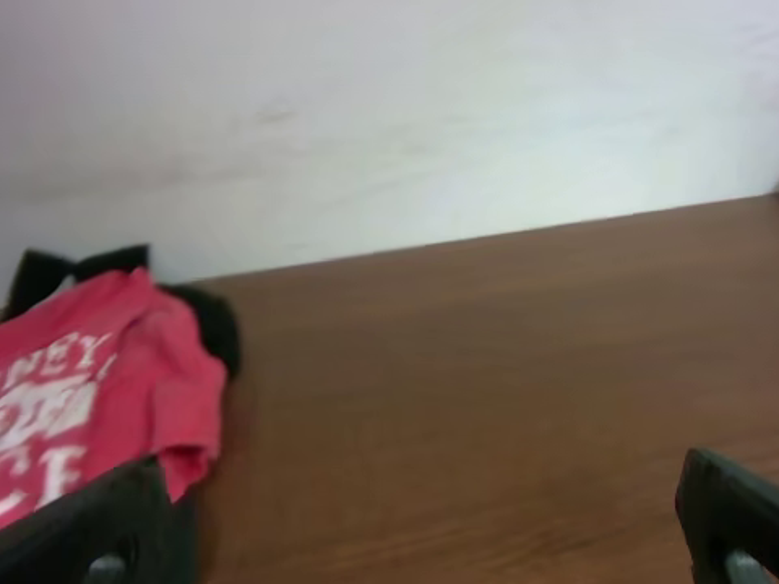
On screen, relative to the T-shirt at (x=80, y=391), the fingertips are lower.
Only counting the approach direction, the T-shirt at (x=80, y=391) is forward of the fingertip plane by 22.6 centimetres.
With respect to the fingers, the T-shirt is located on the left.
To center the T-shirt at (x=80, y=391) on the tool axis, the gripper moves 24.2 centimetres to the left and 15.1 centimetres down.
